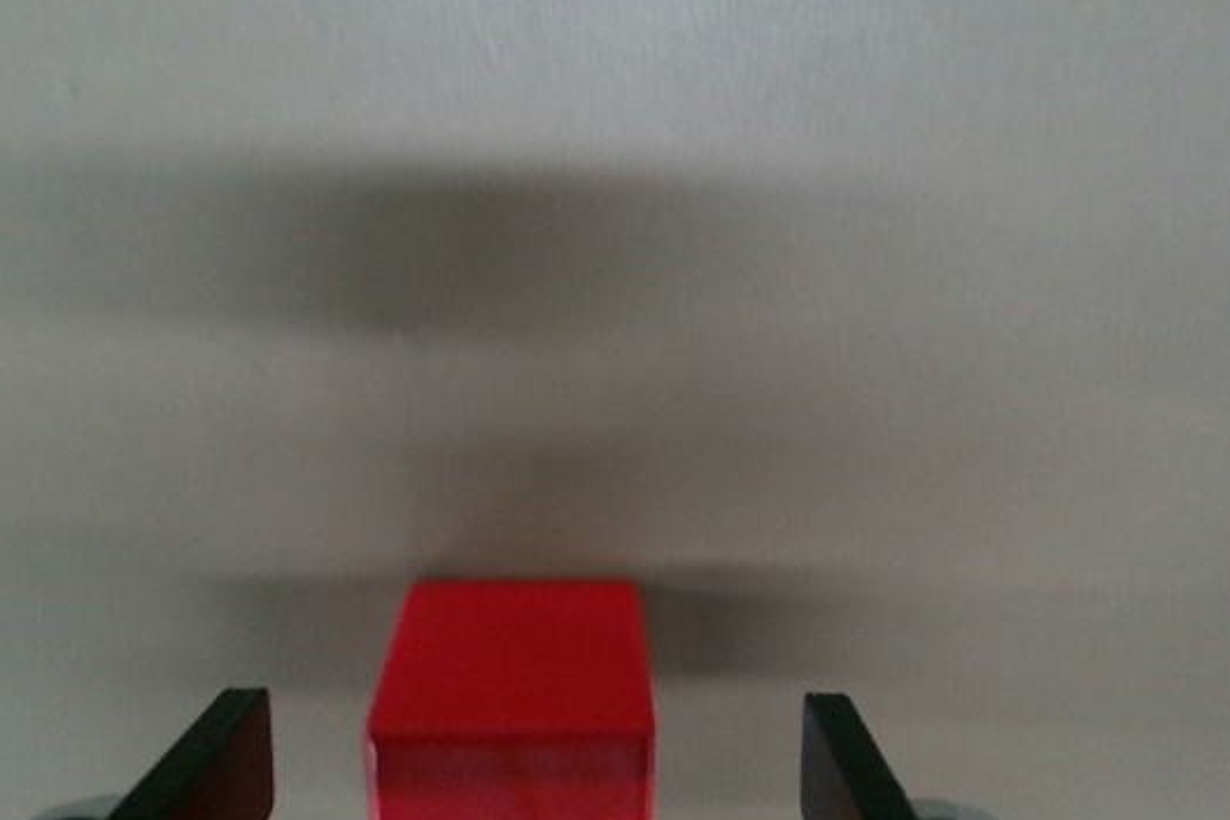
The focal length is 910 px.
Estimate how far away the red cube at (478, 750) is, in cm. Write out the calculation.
True size ≈ 4.5 cm
Edge pixels: (364, 750), (653, 750)
Size in the image = 653 - 364 = 289 px
Depth = focal length * true size / size in the image = 910 * 4.5 / 289 = 14.2 cm
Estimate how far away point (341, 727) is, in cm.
19.8
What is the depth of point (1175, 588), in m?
0.196
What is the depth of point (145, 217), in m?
0.164
